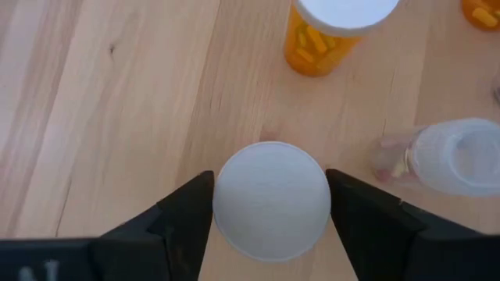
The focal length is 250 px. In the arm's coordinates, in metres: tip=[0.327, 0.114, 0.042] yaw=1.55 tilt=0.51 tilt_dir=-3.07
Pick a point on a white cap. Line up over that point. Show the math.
White cap: pixel (271, 196)
Spot straight below the gripper: (272, 183)
Gap right in the image ≈ -0.001 m
Gap up in the image ≈ -0.004 m
Image right, in the arm's axes = (cos(yaw), sin(yaw)) = (cos(1.55), sin(1.55)) = (0.021, 1.000)
Image up, in the arm's axes = (-sin(yaw), cos(yaw)) = (-1.000, 0.021)
Move = gap right × image right + gap up × image up = -0.001 × (0.021, 1.000) + (-0.004) × (-1.000, 0.021) = (0.004, -0.001) m
New position = tip + move = (0.327, 0.114) + (0.004, -0.001) = (0.331, 0.113) m
Length of the move = √(0.004² + (-0.001)²) = 0.004 m
Lined up to begin with (within 0.02 m)? 0.004 < 0.02, so yes
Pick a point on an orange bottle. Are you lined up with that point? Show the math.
Orange bottle: pixel (329, 23)
Spot straight below the gripper: (272, 183)
Gap right in the image ≈ 0.023 m
Gap up in the image ≈ 0.064 m
Image right, in the arm's axes = (cos(yaw), sin(yaw)) = (cos(1.55), sin(1.55)) = (0.021, 1.000)
Image up, in the arm's axes = (-sin(yaw), cos(yaw)) = (-1.000, 0.021)
Move = gap right × image right + gap up × image up = 0.023 × (0.021, 1.000) + 0.064 × (-1.000, 0.021) = (-0.064, 0.024) m
New position = tip + move = (0.327, 0.114) + (-0.064, 0.024) = (0.263, 0.138) m
Length of the move = √((-0.064)² + 0.024²) = 0.068 m
Lined up (within 0.02 m)? 0.068 ≥ 0.02, so no
